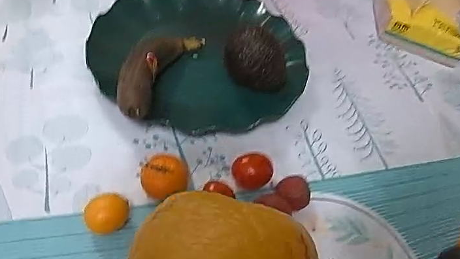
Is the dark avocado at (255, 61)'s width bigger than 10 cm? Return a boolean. false
